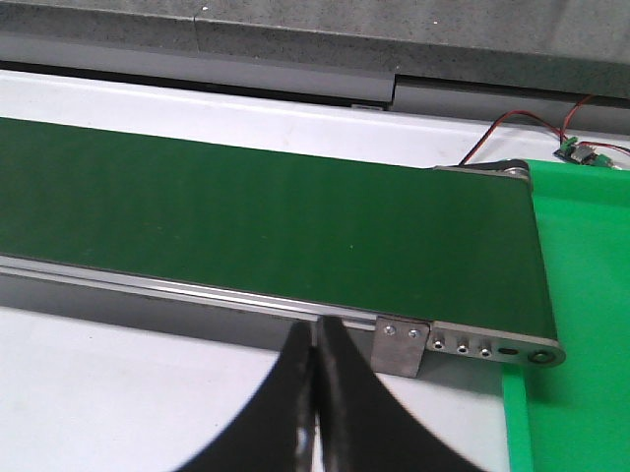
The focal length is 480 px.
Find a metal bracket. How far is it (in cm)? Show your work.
Pixel: (399, 344)
Opposite edges: (373, 342), (423, 351)
Apparent span = √((423 - 373)² + (351 - 342)²) = 51 px
Real span ≈ 3.4 cm
Depth = focal length · real span / apparent span = 480 · 3.4 / 51 = 32.0 cm
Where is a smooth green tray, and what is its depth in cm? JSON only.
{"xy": [576, 403], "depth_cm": 33.6}
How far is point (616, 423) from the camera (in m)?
0.327
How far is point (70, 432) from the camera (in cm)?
32.3
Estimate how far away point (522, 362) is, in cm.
30.4
